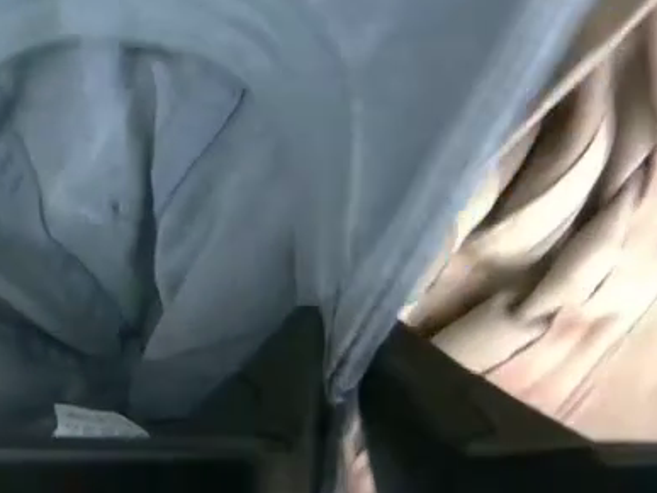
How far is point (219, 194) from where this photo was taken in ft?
0.46

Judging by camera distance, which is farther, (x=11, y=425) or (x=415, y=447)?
(x=11, y=425)

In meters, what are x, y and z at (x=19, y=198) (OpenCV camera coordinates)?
(-0.092, -0.014, 0.157)

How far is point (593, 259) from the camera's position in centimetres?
16.2

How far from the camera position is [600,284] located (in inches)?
6.60

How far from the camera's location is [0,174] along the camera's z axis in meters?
0.15

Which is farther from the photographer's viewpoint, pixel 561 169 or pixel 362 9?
pixel 561 169

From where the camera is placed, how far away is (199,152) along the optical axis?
143 millimetres

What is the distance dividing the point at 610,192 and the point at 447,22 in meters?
0.08

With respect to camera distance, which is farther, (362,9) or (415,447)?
(362,9)

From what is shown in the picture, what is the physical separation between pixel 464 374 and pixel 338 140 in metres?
0.06

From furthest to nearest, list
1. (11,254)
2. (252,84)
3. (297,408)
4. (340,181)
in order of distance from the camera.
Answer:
(11,254)
(252,84)
(340,181)
(297,408)

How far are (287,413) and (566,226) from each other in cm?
11.6

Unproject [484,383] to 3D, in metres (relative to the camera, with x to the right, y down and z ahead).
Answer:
(0.020, 0.018, 0.074)

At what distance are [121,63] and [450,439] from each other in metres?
0.13

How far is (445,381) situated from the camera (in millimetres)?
74

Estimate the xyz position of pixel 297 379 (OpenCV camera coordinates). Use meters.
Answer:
(-0.004, 0.018, 0.073)

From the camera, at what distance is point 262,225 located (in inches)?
5.20

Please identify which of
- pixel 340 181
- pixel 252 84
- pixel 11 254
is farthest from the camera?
pixel 11 254

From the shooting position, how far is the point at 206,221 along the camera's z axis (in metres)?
0.14

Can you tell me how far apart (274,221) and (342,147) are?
0.084 ft

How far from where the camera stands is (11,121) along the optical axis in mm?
151

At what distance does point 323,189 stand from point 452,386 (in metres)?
0.06
